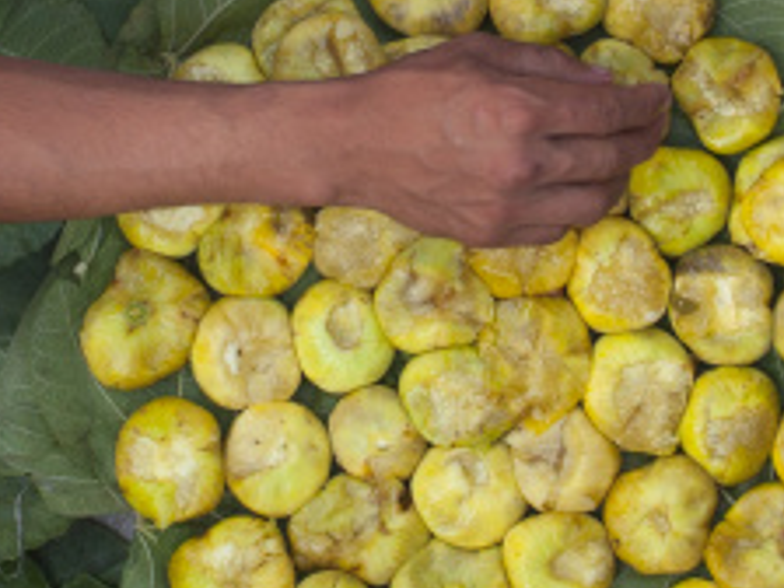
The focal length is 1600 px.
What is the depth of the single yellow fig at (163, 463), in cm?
209.2
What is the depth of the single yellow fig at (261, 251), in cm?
207.8
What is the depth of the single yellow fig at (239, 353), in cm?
208.6
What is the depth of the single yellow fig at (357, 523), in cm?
210.0
